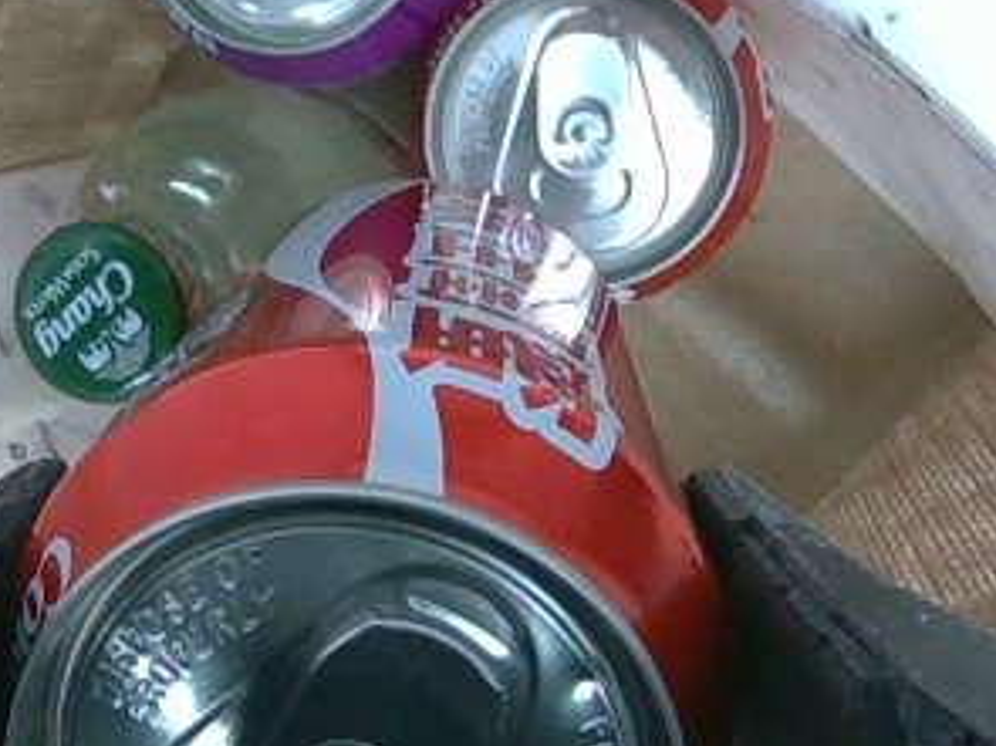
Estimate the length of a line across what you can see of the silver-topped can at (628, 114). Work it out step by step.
True size ≈ 6.1 cm
Edges: (461, 6), (756, 197)
Apparent size = √((756 − 461)² + (197 − 6)²) = 351 px
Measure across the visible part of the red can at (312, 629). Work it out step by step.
True size ≈ 5.9 cm
Edges: (21, 606), (724, 662)
Apparent size = √((724 − 21)² + (662 − 606)²) = 705 px
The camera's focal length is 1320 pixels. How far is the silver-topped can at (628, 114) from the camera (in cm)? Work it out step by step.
Distance = focal length × true size / apparent size = 1320 × 6.1 / 351 = 22.9 cm
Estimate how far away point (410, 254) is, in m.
0.143
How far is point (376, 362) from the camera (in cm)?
10.7
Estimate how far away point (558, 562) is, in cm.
9.7
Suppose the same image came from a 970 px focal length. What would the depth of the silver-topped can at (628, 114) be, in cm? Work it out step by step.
Distance = focal length × true size / apparent size = 970 × 6.1 / 351 = 16.9 cm
